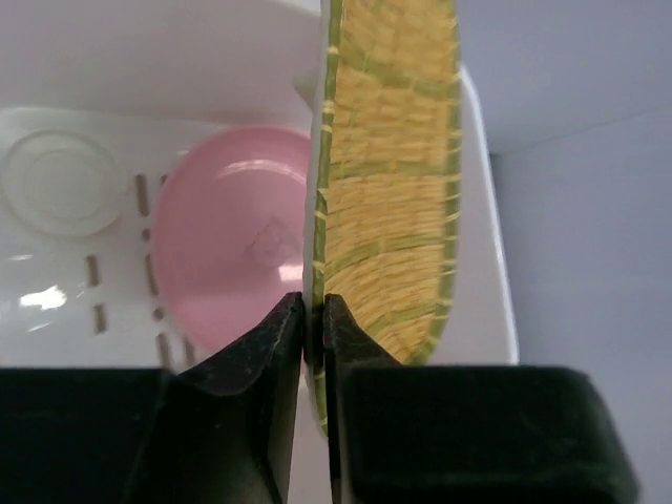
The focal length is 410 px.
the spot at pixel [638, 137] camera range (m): 0.594
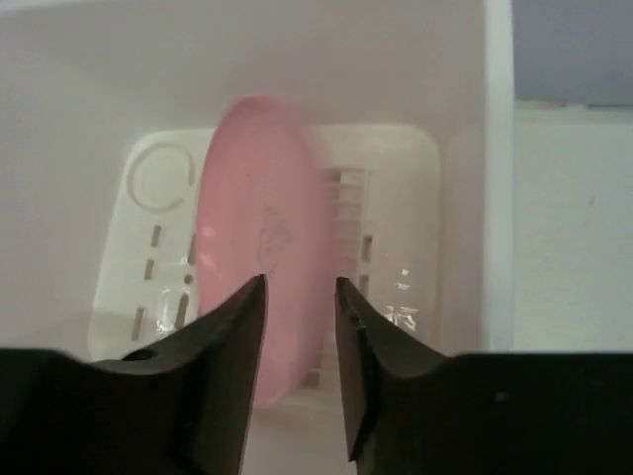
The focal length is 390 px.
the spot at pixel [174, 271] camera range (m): 0.345
